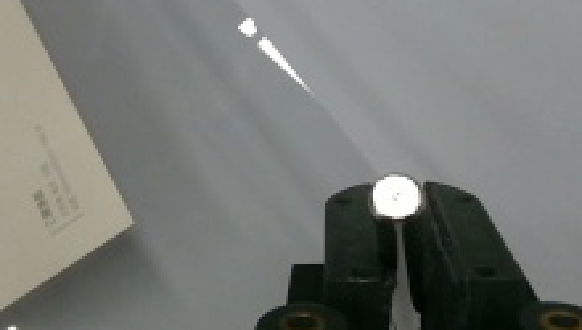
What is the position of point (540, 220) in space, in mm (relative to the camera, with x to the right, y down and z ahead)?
(71, 16, 156)

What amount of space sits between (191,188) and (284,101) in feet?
0.13

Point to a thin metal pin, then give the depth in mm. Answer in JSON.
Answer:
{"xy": [395, 196], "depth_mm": 103}

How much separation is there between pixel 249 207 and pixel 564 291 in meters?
0.09

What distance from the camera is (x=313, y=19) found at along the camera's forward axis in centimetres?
20.3

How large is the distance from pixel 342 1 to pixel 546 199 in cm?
9.9

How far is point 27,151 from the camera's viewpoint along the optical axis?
0.621 ft

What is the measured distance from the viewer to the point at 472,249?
82 millimetres

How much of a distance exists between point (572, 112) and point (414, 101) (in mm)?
50

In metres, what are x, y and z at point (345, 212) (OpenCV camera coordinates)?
(0.010, 0.009, 0.102)

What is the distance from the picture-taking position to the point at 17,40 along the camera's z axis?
8.39 inches

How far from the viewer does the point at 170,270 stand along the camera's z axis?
0.535ft

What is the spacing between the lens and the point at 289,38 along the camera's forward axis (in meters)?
0.20

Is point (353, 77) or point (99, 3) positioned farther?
point (99, 3)

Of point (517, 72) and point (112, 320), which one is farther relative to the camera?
point (517, 72)

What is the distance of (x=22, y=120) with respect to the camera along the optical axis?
0.20 metres

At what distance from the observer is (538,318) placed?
0.226ft

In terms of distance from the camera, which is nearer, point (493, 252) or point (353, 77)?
point (493, 252)
